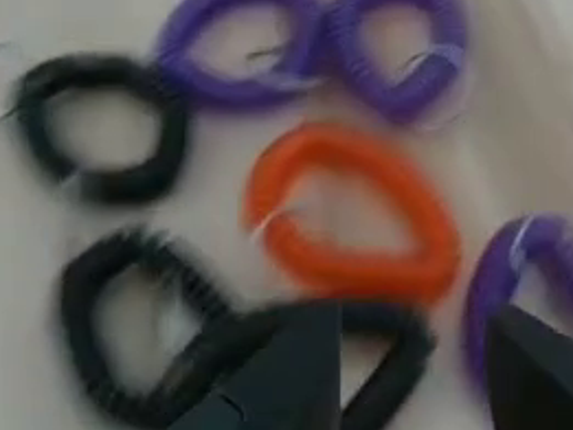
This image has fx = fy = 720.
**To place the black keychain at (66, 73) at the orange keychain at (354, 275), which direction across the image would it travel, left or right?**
Right

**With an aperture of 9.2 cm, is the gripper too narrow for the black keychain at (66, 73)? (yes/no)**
No

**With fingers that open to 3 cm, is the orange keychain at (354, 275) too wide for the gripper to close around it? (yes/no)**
Yes

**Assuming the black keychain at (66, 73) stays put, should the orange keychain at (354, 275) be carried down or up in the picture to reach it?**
Up

